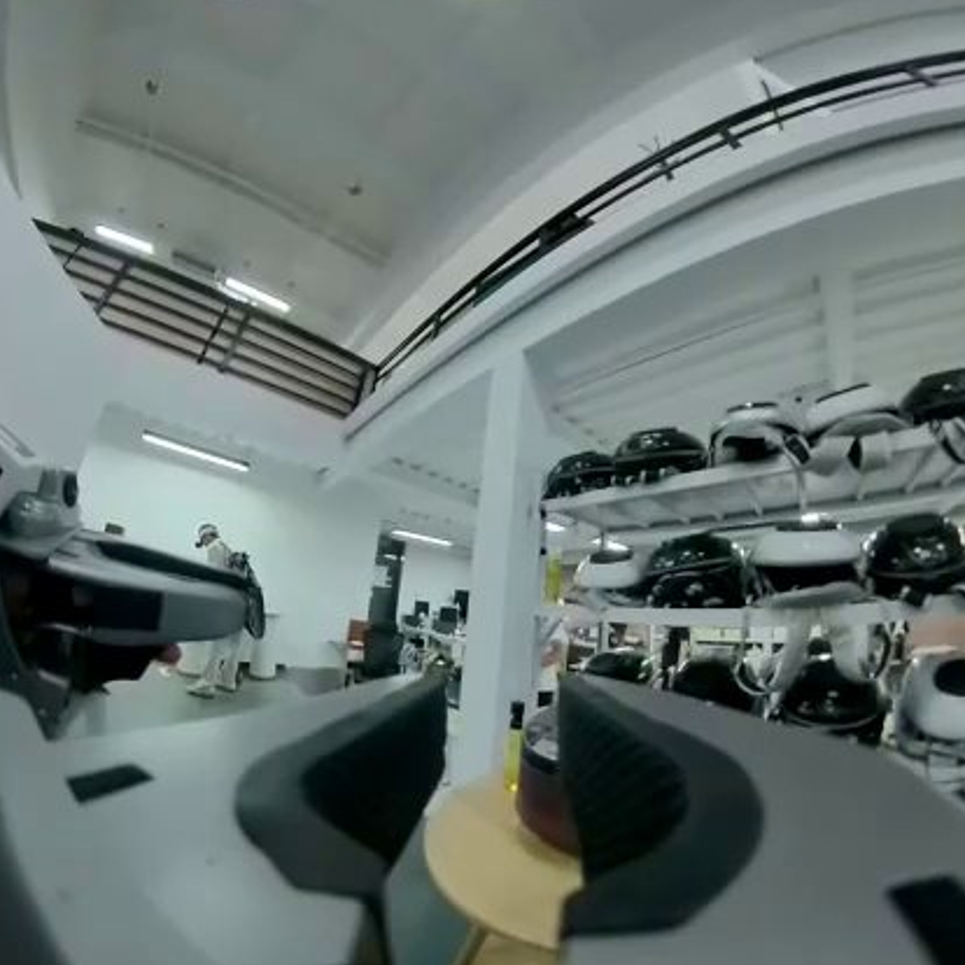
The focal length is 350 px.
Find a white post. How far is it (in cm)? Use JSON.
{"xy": [499, 670], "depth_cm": 125.9}
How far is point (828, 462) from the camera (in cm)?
70.2
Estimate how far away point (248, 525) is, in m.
3.70
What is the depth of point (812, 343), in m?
1.56
